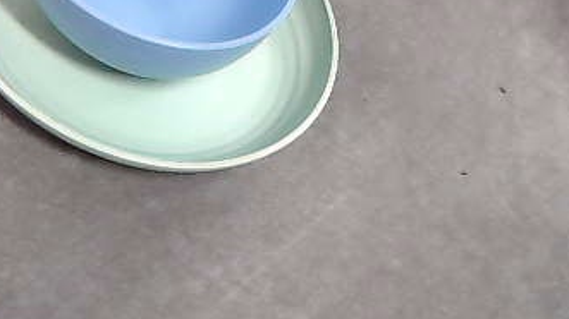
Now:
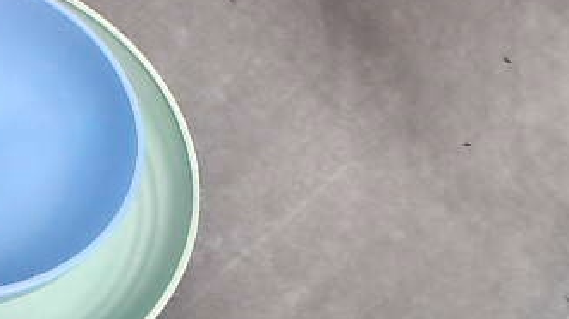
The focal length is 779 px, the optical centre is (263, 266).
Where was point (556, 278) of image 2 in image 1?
[553, 305]
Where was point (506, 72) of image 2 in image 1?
[501, 102]
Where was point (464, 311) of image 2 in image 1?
out of view
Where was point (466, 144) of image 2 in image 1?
[463, 173]
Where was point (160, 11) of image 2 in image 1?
hidden
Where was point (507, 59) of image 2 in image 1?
[503, 88]
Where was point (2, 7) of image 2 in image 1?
moved
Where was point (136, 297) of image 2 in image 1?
moved
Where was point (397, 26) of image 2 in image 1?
[394, 57]
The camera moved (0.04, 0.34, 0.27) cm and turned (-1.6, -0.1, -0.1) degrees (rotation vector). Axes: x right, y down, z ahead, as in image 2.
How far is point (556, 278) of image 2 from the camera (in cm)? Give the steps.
Same point in image 1: (553, 305)
Lens distortion: small
With the camera's turn undone = (553, 305) rotated by (1.6, 0.1, 0.1) degrees = (554, 284)
Parallax in y = 284 - 278 = 6 px, too small to triangulate
Depth: about 43.4 cm
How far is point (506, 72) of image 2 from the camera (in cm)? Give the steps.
Same point in image 1: (501, 102)
Lens distortion: small
With the camera's turn undone = (501, 102) rotated by (1.6, 0.1, 0.1) degrees = (504, 79)
Parallax in y = 79 - 72 = 7 px, too small to triangulate
Depth: about 48.6 cm
